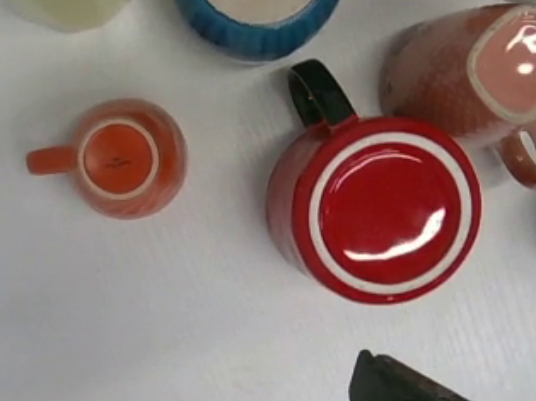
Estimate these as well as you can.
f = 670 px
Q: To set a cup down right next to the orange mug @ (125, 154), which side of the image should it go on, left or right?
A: left
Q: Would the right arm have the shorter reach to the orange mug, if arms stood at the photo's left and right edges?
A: no
